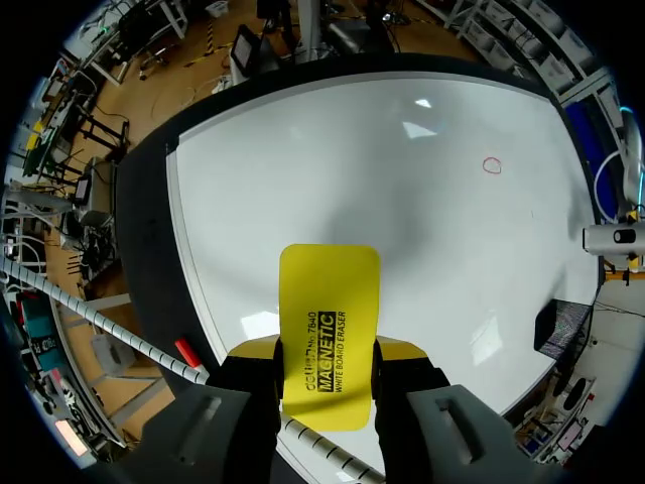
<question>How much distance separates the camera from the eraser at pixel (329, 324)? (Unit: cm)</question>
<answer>8.8 centimeters from the camera.</answer>
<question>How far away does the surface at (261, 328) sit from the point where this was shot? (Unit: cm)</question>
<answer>It's 19.1 centimeters away.</answer>
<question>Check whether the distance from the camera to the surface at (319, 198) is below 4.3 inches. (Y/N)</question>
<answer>N</answer>
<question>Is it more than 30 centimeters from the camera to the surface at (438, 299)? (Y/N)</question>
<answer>N</answer>
